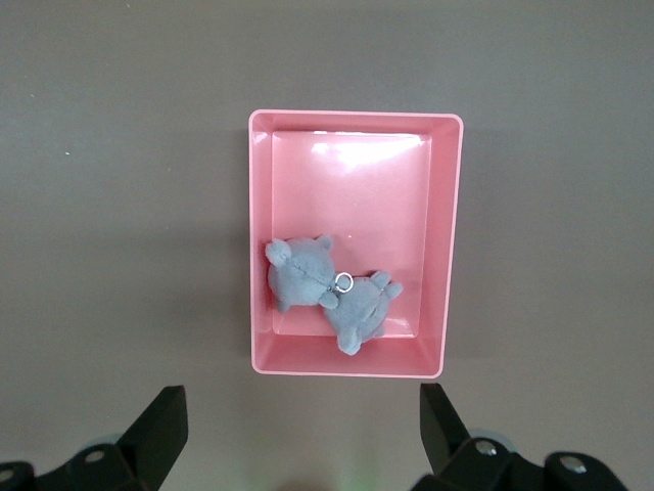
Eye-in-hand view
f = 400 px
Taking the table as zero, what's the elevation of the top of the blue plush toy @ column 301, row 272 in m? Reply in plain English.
Measured up from the table, the highest point of the blue plush toy @ column 301, row 272 is at 0.078 m.
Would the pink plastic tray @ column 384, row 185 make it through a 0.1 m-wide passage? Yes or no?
No
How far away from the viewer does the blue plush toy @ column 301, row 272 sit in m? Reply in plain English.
From the viewpoint of this photo, the blue plush toy @ column 301, row 272 is 0.504 m away.
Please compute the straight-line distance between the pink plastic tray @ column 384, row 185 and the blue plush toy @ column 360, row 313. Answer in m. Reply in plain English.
The straight-line distance between the pink plastic tray @ column 384, row 185 and the blue plush toy @ column 360, row 313 is 0.179 m.
